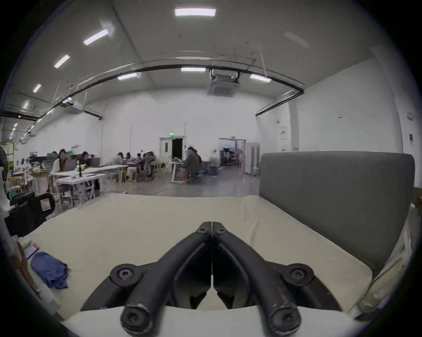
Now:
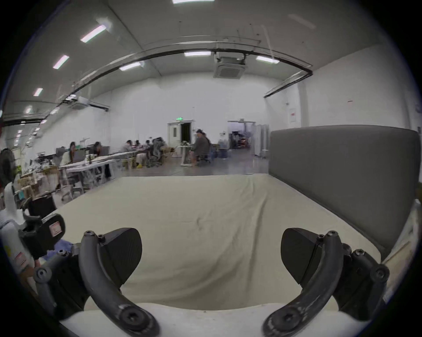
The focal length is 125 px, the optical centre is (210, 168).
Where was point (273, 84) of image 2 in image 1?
[264, 102]
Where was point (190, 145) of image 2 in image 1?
[181, 162]
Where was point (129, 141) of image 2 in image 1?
[120, 154]
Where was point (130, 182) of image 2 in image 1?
[120, 200]
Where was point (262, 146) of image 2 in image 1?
[253, 164]
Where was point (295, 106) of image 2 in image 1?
[286, 124]
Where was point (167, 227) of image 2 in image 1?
[159, 254]
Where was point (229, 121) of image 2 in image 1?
[220, 139]
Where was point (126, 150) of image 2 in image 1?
[117, 163]
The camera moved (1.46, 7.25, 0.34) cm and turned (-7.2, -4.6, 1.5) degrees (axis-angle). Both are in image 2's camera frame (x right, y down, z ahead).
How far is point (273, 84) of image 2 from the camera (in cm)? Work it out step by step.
Match in image 1: (264, 102)
Lens distortion: too large to triangulate
Estimated depth ≈ 645.3 cm
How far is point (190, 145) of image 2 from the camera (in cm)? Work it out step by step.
Match in image 1: (181, 162)
Lens distortion: small
Corrected for the turn = (181, 162) rotated by (7.2, 4.6, -1.5) degrees = (191, 147)
Disparity in y = 147 - 145 = 2 px, too small to triangulate
Estimated depth ≈ 467.7 cm
